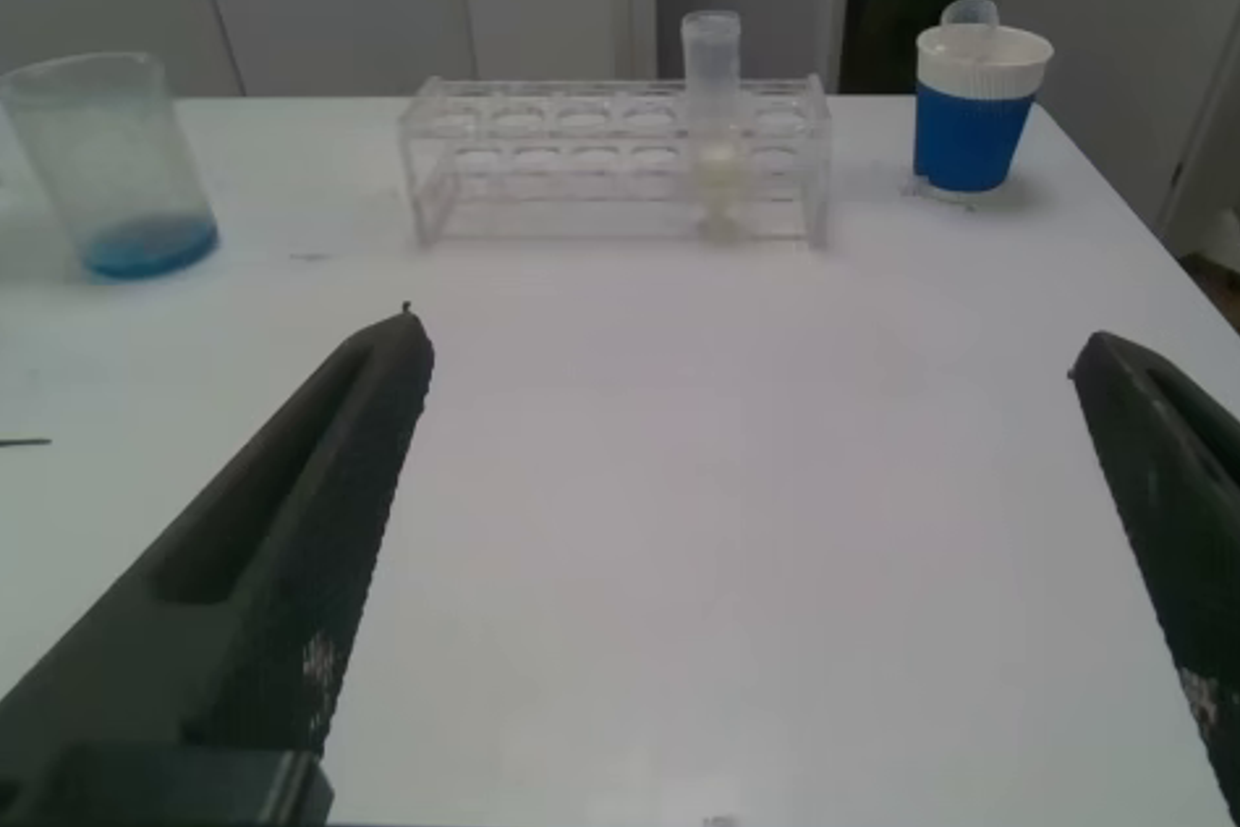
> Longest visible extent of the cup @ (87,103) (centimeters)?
11.8
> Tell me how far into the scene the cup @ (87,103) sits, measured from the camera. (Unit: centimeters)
42.0
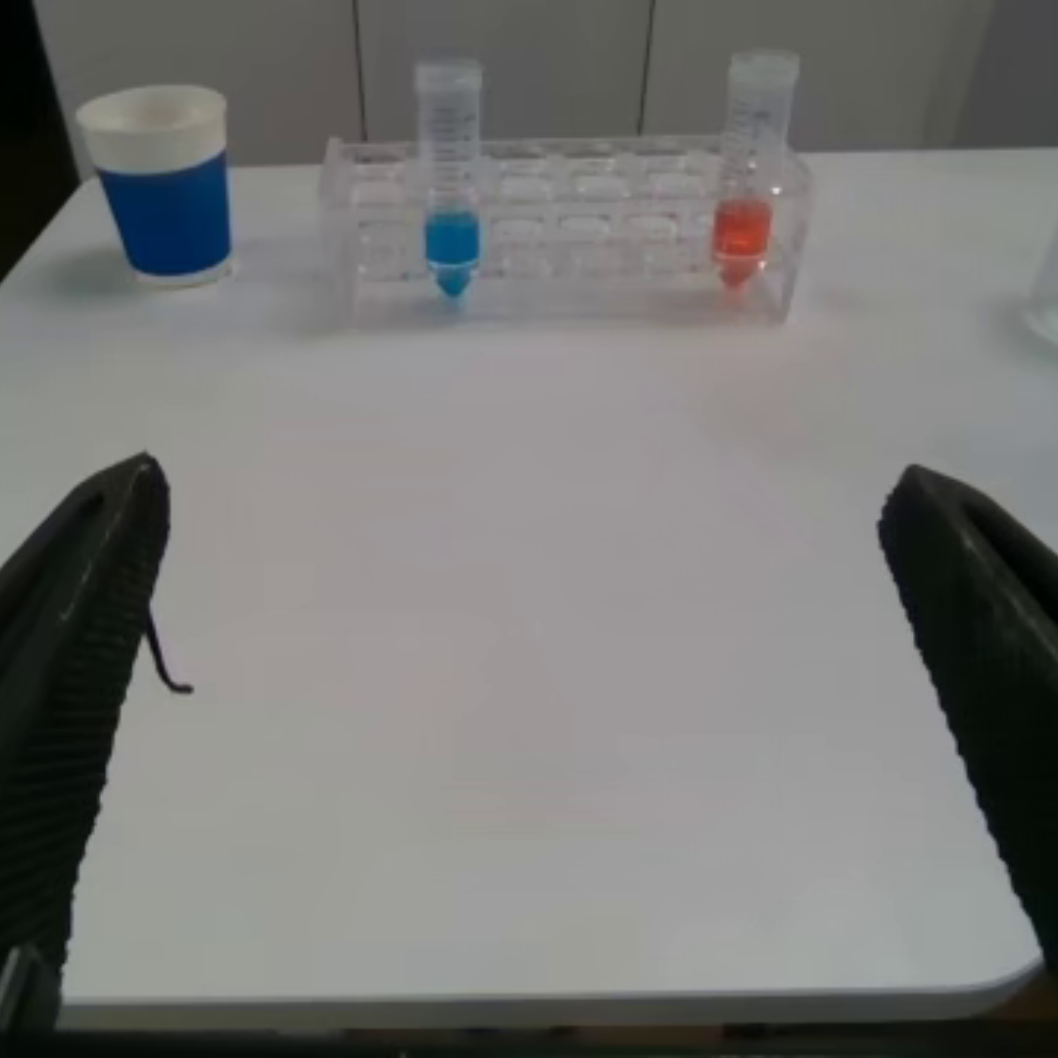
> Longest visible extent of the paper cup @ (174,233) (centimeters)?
10.7
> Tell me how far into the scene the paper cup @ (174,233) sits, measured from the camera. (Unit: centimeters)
51.6
